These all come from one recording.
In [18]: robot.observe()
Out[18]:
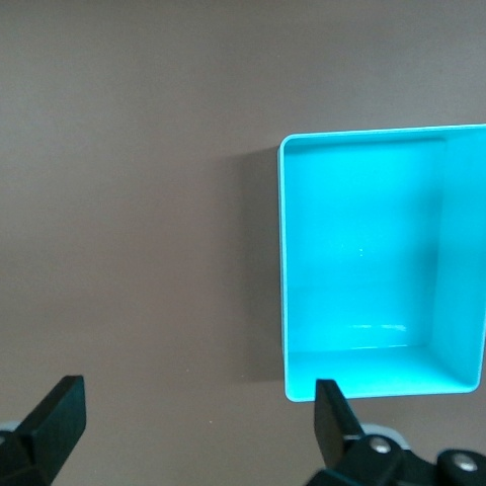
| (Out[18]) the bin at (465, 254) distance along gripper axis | 318 millimeters |
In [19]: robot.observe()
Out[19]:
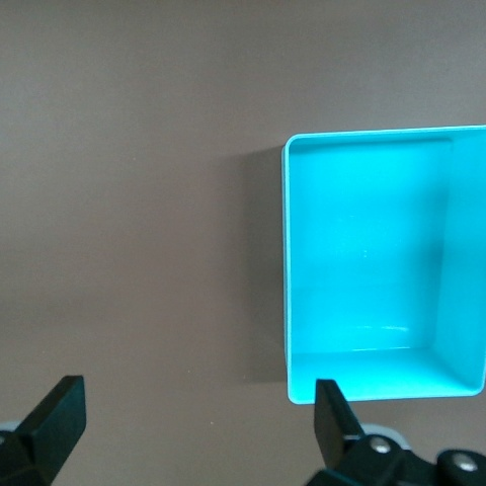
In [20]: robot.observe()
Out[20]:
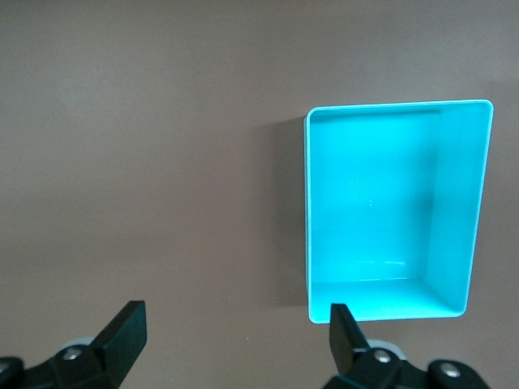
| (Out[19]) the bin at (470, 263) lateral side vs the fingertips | Right |
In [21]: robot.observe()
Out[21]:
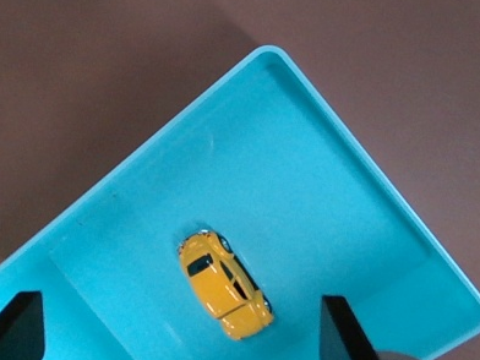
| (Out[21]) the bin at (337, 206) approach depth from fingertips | 250 millimeters |
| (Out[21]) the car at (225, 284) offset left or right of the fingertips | Right: 21 millimeters |
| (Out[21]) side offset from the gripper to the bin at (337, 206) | Right: 119 millimeters |
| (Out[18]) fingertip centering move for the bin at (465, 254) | Right: 306 millimeters, up: 10 millimeters |
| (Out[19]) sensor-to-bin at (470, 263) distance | 478 millimeters |
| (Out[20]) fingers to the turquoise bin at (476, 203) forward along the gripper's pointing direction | 269 millimeters |
